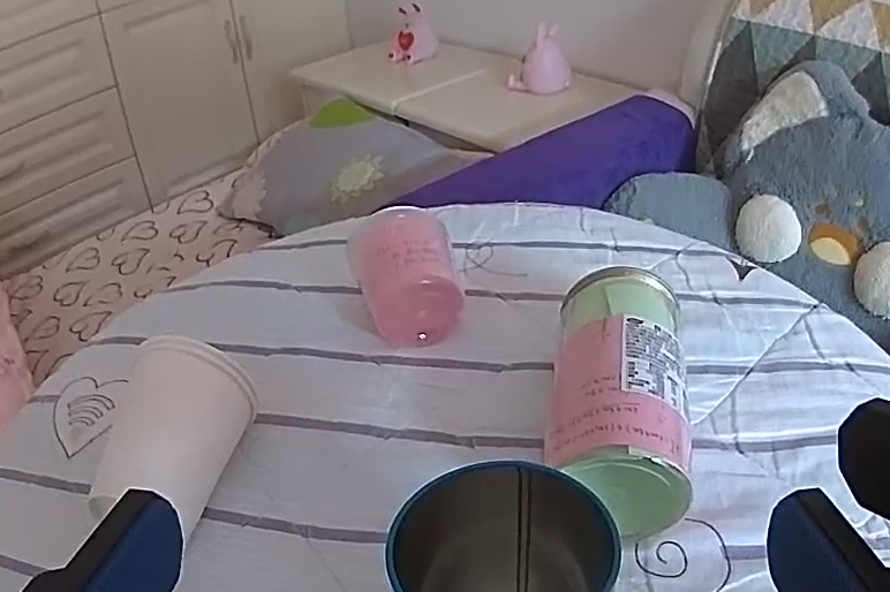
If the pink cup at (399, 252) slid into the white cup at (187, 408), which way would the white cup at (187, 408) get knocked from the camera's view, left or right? left
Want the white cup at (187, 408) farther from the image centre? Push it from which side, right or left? right
